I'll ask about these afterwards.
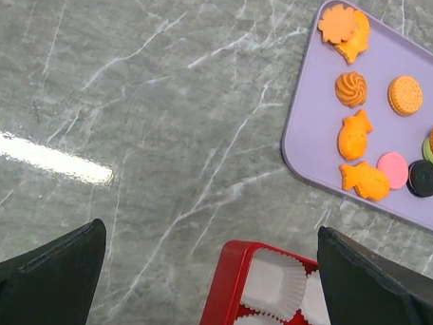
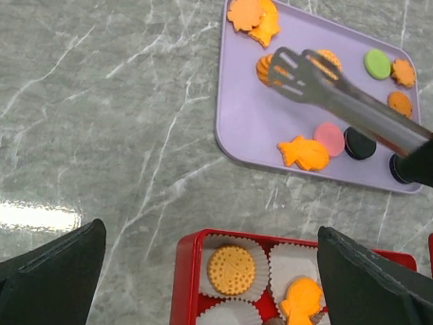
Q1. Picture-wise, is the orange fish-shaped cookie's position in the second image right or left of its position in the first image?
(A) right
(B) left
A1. B

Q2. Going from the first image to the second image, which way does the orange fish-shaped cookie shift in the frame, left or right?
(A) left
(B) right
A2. A

